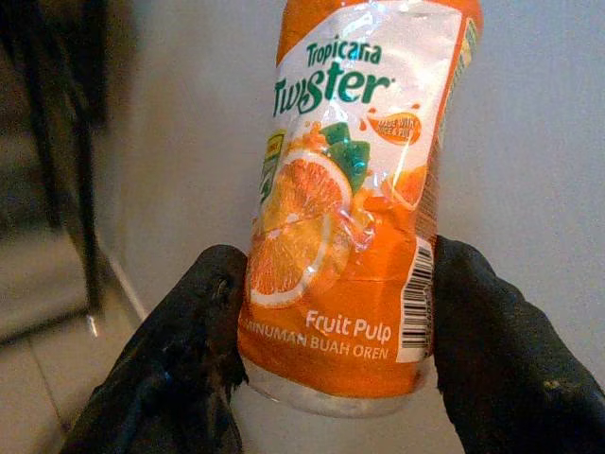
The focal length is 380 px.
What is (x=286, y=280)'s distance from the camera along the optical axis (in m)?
0.08

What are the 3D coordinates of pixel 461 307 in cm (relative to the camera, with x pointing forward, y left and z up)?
(7.6, -3.1, -1.7)

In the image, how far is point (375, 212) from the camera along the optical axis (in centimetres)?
7.6

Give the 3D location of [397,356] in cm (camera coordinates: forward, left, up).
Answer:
(7.6, -1.9, -2.6)

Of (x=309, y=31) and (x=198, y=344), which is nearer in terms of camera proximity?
(x=198, y=344)

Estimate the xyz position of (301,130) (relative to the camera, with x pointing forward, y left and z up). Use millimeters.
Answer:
(84, 0, 20)

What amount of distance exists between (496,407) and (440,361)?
0.02m

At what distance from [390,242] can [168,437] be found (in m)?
0.05

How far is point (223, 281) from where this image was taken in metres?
0.08

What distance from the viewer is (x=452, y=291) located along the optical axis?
79 millimetres

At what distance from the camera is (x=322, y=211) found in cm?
7.8

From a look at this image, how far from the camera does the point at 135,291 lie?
2.435 feet

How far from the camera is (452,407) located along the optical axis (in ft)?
0.25

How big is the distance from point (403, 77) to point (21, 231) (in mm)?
980

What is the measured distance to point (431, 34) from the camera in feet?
0.27

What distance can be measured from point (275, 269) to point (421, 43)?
5.7 cm

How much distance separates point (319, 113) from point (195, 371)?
5.6 centimetres

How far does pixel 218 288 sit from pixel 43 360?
81.4 centimetres

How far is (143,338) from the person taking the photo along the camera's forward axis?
0.07 m
